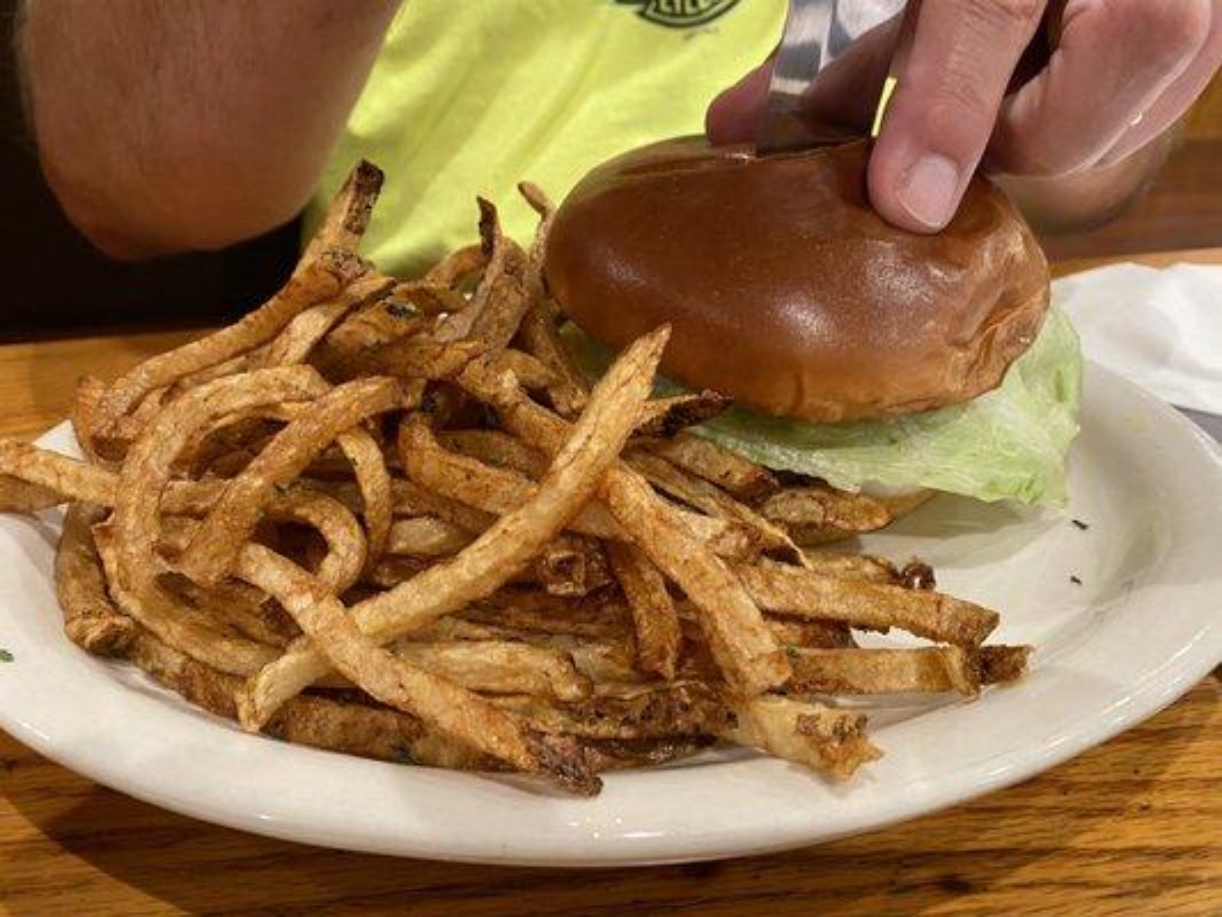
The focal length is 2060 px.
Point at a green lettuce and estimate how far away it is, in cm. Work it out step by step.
Location: (929, 439)
Edges: (590, 370), (1076, 429)
Apparent size = sqrt((1076 - 590)**2 + (429 - 370)**2) = 490 px
Actual size ~ 11.0 cm
Depth = focal length * actual size / apparent size = 2060 * 11.0 / 490 = 46.2 cm
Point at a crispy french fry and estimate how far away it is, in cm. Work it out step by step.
Location: (494, 539)
Edges: (255, 723), (668, 333)
Apparent size = sqrt((668 - 255)**2 + (723 - 333)**2) = 568 px
Actual size ~ 10.1 cm
Depth = focal length * actual size / apparent size = 2060 * 10.1 / 568 = 36.6 cm
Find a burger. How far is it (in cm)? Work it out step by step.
Location: (826, 317)
Edges: (560, 207), (1074, 422)
Apparent size = sqrt((1074 - 560)**2 + (422 - 207)**2) = 557 px
Actual size ~ 12.2 cm
Depth = focal length * actual size / apparent size = 2060 * 12.2 / 557 = 45.1 cm
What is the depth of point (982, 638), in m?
0.38
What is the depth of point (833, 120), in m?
0.48
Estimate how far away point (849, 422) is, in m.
0.46
